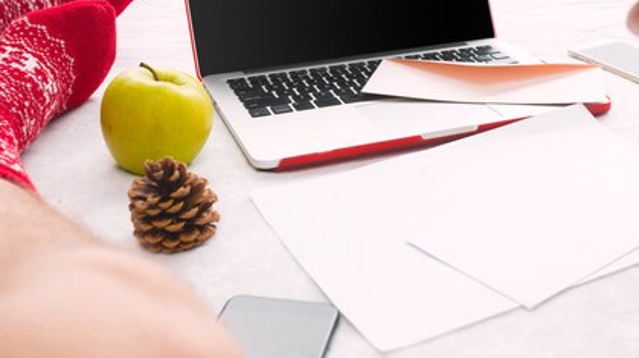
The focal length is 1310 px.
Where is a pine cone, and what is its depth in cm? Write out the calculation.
Position in the image: (171, 207)
Edges: (147, 162), (192, 247)
Size in the image = √((192 - 147)² + (247 - 162)²) = 96 px
Physical size ≈ 6.3 cm
Distance = focal length × physical size / size in the image = 1310 × 6.3 / 96 = 86.0 cm
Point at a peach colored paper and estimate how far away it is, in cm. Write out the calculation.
Position in the image: (488, 81)
Edges: (369, 78), (604, 87)
Size in the image = √((604 - 369)² + (87 - 78)²) = 235 px
Physical size ≈ 19.2 cm
Distance = focal length × physical size / size in the image = 1310 × 19.2 / 235 = 107.0 cm
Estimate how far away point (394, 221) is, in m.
0.877
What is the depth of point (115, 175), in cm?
95.0
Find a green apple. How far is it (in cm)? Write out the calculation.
Position in the image: (154, 116)
Edges: (101, 124), (212, 108)
Size in the image = √((212 - 101)² + (124 - 108)²) = 112 px
Physical size ≈ 8.1 cm
Distance = focal length × physical size / size in the image = 1310 × 8.1 / 112 = 94.7 cm
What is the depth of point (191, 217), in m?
0.852
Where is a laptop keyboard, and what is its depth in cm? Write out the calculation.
Position in the image: (334, 81)
Edges: (240, 99), (508, 57)
Size in the image = √((508 - 240)² + (99 - 57)²) = 271 px
Physical size ≈ 22.3 cm
Distance = focal length × physical size / size in the image = 1310 × 22.3 / 271 = 107.8 cm
